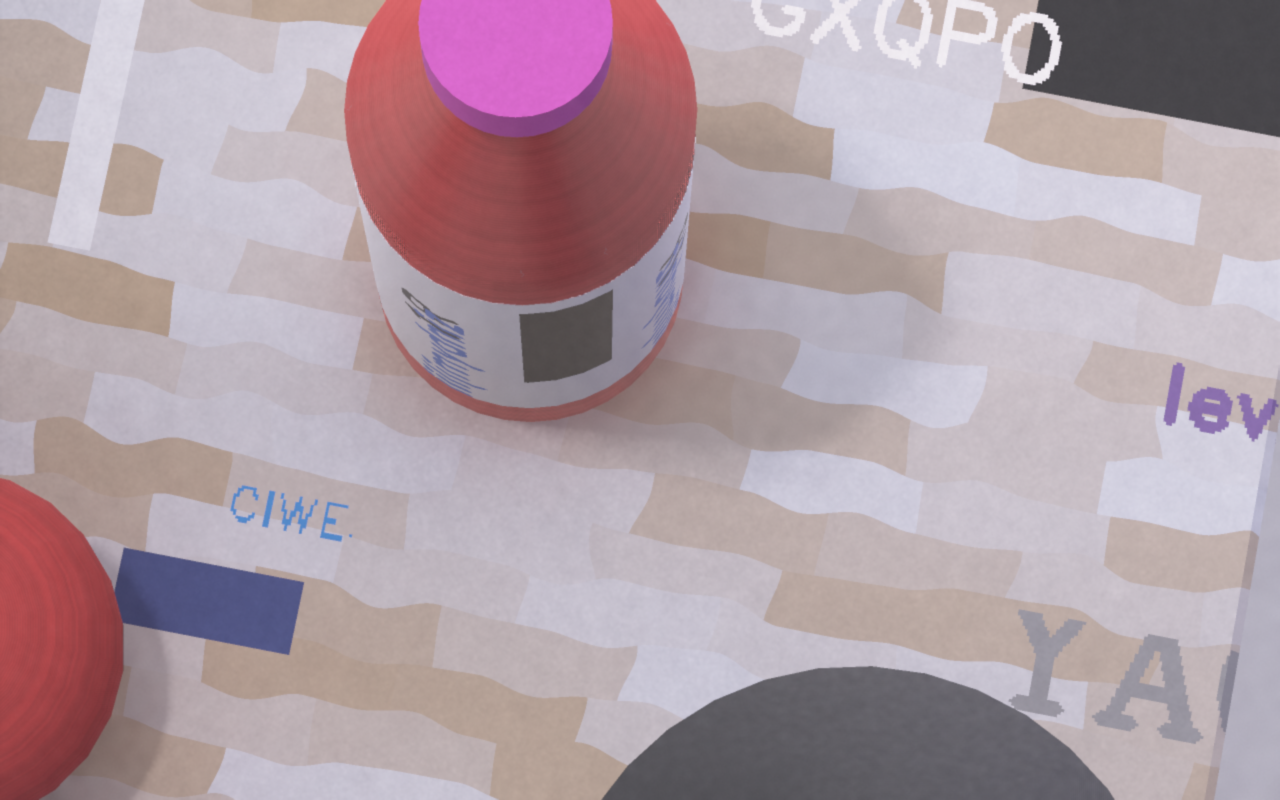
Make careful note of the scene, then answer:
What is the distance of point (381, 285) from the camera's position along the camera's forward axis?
89.4 centimetres

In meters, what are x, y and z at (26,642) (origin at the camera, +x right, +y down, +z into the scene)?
(-0.108, 0.043, 0.873)

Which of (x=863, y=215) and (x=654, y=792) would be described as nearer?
(x=654, y=792)

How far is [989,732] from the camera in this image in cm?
68.2

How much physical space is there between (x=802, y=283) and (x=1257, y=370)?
88mm

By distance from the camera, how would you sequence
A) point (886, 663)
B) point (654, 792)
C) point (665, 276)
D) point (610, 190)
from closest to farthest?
1. point (654, 792)
2. point (610, 190)
3. point (665, 276)
4. point (886, 663)

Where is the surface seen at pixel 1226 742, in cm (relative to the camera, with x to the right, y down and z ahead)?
(19.2, 11.2, 161.9)

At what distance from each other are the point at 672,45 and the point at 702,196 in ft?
0.436

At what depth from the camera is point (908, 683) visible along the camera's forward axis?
690mm

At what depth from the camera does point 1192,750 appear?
927 millimetres

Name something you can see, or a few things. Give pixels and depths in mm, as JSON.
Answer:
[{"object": "bottle", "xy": [524, 193], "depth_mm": 793}]

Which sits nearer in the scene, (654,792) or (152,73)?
(654,792)

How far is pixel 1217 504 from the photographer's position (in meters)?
0.936

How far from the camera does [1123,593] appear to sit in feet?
3.059

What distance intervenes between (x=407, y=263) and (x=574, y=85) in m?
0.080

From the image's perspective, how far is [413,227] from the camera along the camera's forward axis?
810mm

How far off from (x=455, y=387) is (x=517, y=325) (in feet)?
0.248

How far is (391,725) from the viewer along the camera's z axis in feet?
3.040
